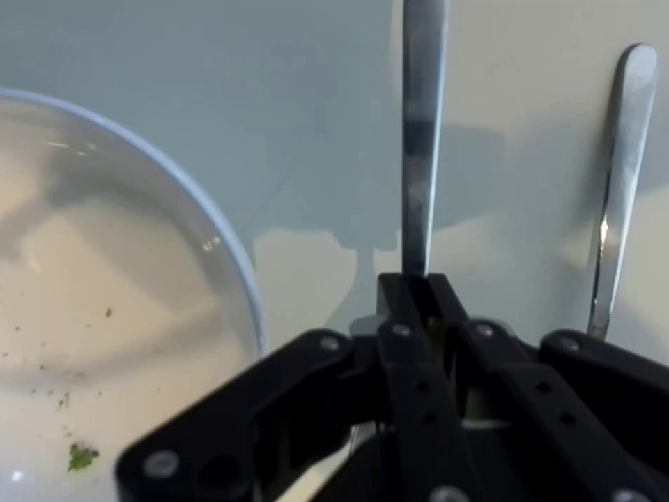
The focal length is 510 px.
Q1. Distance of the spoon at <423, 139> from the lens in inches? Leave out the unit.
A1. 6.2

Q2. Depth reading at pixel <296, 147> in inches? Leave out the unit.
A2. 8.2

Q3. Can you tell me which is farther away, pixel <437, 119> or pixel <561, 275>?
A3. pixel <561, 275>

